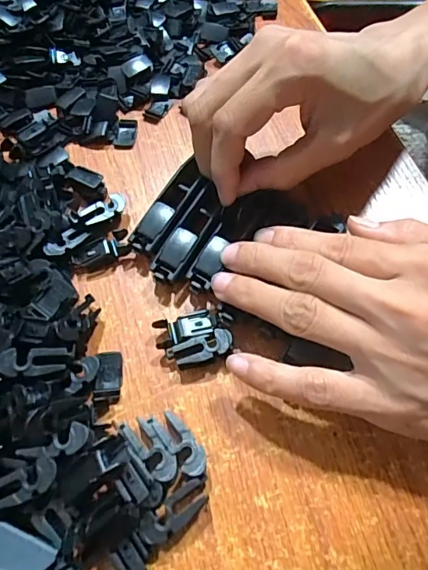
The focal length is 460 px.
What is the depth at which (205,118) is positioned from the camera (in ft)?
0.624

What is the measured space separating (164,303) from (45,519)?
0.094 metres

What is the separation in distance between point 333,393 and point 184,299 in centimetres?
8.6

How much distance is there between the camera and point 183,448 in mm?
195

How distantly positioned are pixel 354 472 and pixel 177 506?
2.75 inches

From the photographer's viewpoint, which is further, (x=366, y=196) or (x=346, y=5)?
(x=346, y=5)

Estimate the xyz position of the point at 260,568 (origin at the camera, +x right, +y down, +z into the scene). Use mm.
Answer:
(18, 99, 190)

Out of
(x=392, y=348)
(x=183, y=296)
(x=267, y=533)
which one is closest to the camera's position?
(x=392, y=348)

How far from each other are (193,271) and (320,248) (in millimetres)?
62

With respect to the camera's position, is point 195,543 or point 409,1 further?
point 409,1

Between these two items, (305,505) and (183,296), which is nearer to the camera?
(305,505)

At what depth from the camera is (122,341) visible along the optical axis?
0.737ft

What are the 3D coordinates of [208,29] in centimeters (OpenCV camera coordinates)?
(-0.3, -18.5, 29.7)

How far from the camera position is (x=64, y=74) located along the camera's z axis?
285 millimetres

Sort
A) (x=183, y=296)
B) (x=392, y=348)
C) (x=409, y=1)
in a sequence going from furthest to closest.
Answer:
(x=409, y=1) → (x=183, y=296) → (x=392, y=348)

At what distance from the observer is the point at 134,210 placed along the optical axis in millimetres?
251

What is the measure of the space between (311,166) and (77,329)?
127mm

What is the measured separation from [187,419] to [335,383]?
0.223 feet

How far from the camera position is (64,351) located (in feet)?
0.671

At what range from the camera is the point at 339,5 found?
1.980 ft

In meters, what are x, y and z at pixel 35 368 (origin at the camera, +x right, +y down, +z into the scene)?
(-0.073, 0.030, 0.199)

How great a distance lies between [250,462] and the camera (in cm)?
20.2

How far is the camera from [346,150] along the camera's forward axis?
196mm
